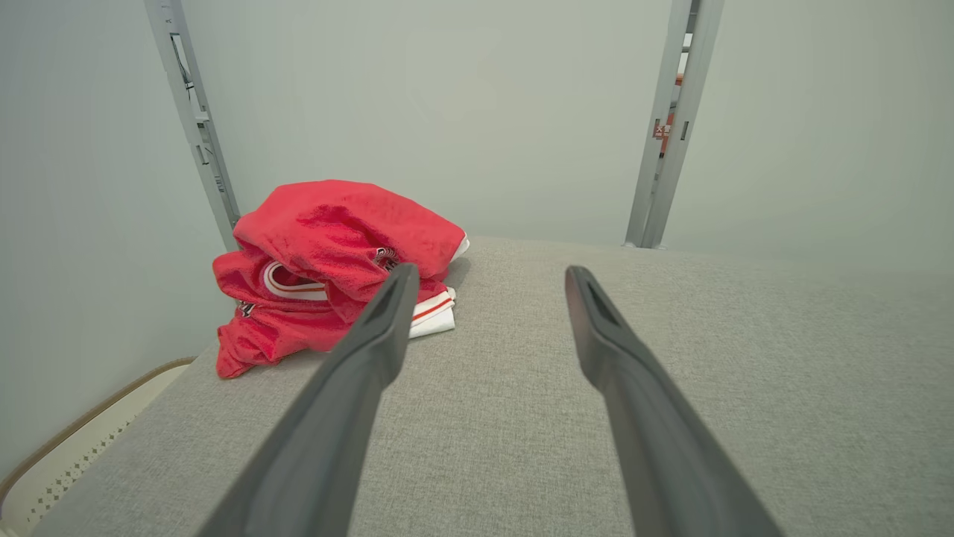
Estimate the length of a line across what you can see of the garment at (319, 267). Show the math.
Physical size: about 23.5 cm
Endpoints: (220, 289), (467, 236)
Size in the image = sqrt((467 - 220)^2 + (289 - 236)^2) = 253 px
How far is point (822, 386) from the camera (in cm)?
27.3
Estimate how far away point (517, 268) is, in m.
0.435
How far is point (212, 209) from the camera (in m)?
0.675
